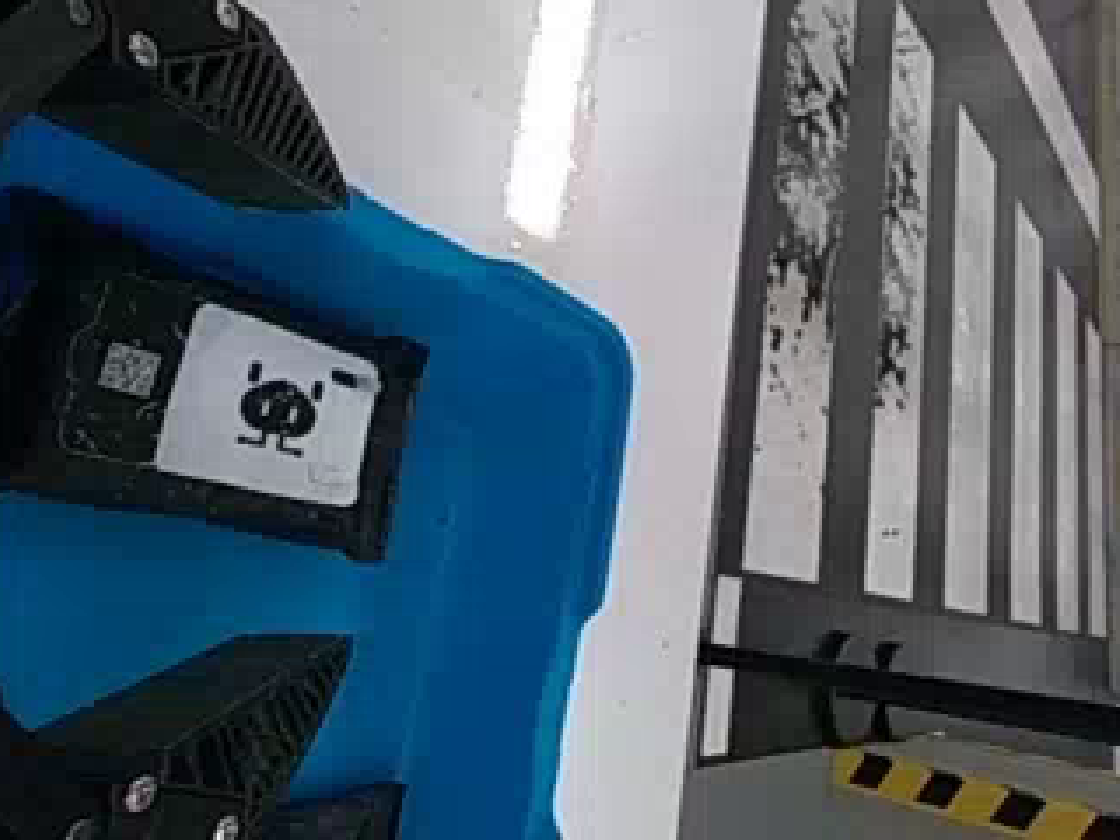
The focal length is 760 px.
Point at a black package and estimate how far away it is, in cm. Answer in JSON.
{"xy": [194, 404], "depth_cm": 24.0}
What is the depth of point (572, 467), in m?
0.315
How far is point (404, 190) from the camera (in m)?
0.331
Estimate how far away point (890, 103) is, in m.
2.776
